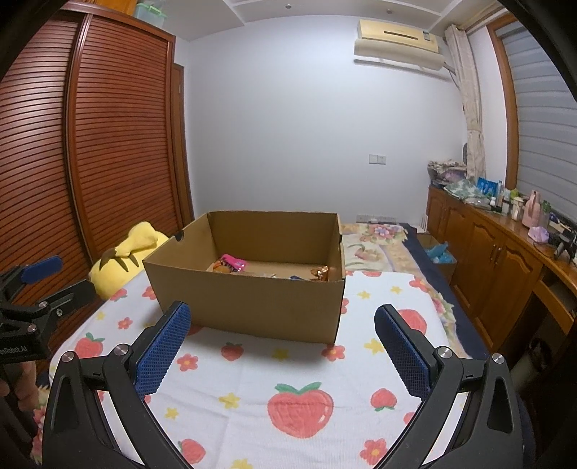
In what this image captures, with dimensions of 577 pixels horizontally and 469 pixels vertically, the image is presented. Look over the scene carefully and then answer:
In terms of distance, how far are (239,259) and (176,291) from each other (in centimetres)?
24.1

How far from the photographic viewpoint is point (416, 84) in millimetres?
1472

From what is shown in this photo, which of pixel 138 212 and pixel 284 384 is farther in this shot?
pixel 138 212

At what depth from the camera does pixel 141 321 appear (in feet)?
1.124

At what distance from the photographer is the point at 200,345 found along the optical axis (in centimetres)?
30.6

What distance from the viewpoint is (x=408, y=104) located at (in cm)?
159.2

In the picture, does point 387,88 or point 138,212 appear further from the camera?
point 387,88

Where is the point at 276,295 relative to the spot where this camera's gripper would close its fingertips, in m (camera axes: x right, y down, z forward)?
(-0.008, 0.034, 0.144)

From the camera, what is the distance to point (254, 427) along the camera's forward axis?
0.189 m

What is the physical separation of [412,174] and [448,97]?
0.994m

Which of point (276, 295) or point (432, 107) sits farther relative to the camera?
point (432, 107)

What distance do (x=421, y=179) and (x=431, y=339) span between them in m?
2.119

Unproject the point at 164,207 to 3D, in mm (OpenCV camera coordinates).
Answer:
(-712, -192, 1195)

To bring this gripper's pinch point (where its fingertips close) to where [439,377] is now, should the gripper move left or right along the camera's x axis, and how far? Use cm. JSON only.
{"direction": "right", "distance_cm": 5.1}

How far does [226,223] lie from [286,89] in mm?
1871

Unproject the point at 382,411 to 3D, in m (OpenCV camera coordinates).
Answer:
(0.123, 0.212, 0.191)

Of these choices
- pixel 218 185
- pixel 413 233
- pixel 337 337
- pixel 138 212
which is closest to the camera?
pixel 337 337

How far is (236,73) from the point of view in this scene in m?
1.748

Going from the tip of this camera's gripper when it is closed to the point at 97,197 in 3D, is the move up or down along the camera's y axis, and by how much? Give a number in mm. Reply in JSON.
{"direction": "up", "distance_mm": 218}

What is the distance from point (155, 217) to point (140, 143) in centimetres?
43.0

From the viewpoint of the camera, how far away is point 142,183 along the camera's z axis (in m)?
0.991

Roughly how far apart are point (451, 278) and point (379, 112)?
1.610m

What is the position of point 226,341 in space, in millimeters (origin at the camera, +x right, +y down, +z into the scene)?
(-89, 162, 316)

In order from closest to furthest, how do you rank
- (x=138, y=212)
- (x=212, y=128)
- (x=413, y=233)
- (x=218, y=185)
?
(x=138, y=212) < (x=413, y=233) < (x=212, y=128) < (x=218, y=185)

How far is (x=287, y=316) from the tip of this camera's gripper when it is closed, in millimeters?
172

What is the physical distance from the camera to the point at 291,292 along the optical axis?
0.266 meters

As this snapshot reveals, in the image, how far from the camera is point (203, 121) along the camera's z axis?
2015 millimetres
